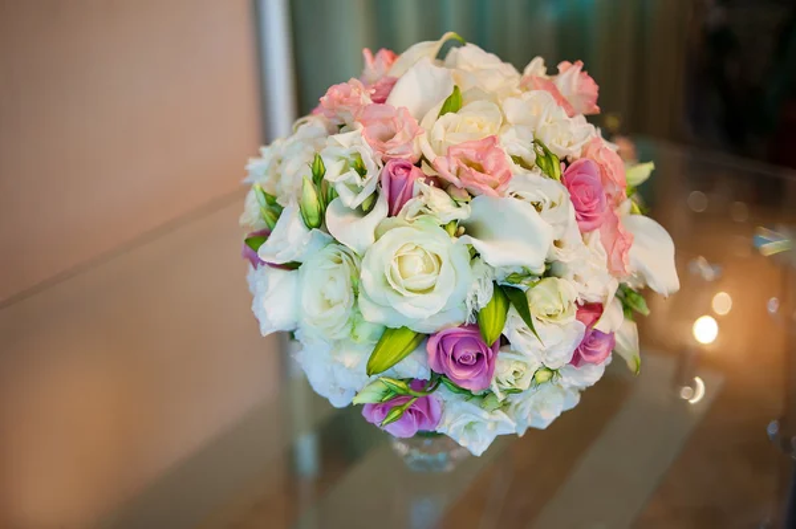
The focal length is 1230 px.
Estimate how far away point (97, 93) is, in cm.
104.9
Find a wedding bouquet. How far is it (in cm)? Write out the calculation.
Position in the image: (451, 244)
Opposite edges: (248, 180), (670, 292)
Size in pixels = sqrt((670 - 248)^2 + (292 - 180)^2) = 437 px
Actual size: about 25.9 cm
Distance from the camera = focal length * actual size / size in pixels = 1230 * 25.9 / 437 = 72.9 cm
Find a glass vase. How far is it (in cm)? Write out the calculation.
Position in the image: (429, 452)
Opposite edges: (393, 448), (468, 455)
Size in pixels = sqrt((468 - 393)^2 + (455 - 448)^2) = 75 px
Actual size: about 5.6 cm
Distance from the camera = focal length * actual size / size in pixels = 1230 * 5.6 / 75 = 91.8 cm
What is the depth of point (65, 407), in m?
0.949
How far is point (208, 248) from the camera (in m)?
1.162
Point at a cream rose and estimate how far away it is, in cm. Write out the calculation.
Position in the image: (415, 277)
Opposite edges: (364, 257), (464, 297)
Size in pixels = sqrt((464 - 364)^2 + (297 - 257)^2) = 108 px
Actual size: about 6.1 cm
Distance from the camera = focal length * actual size / size in pixels = 1230 * 6.1 / 108 = 69.5 cm
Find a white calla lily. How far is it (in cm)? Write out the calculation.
Position in the image: (507, 232)
Opposite edges: (470, 214), (547, 252)
Size in pixels = sqrt((547 - 470)^2 + (252 - 214)^2) = 86 px
Actual size: about 4.9 cm
Distance from the camera = focal length * actual size / size in pixels = 1230 * 4.9 / 86 = 70.1 cm
